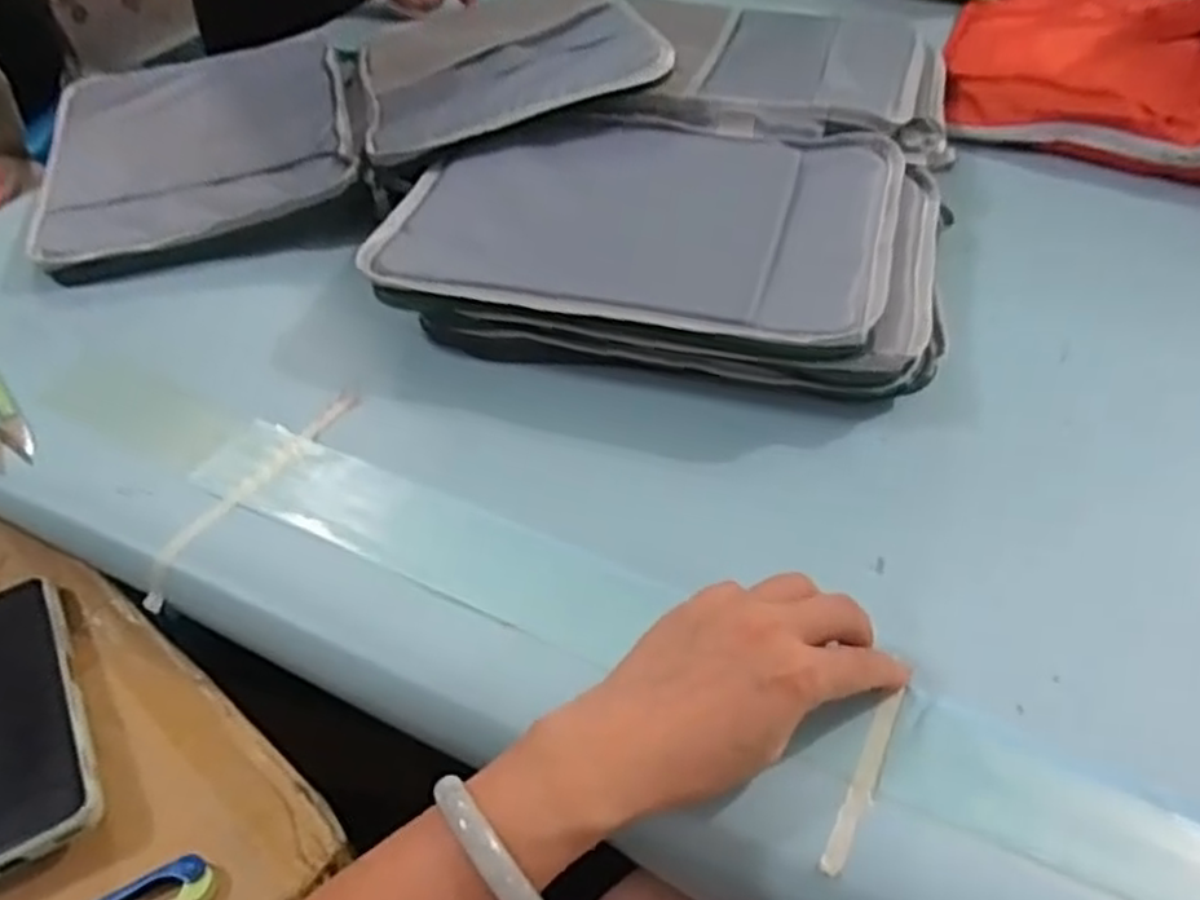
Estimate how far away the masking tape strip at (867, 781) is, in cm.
38.8
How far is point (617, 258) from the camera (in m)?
0.56
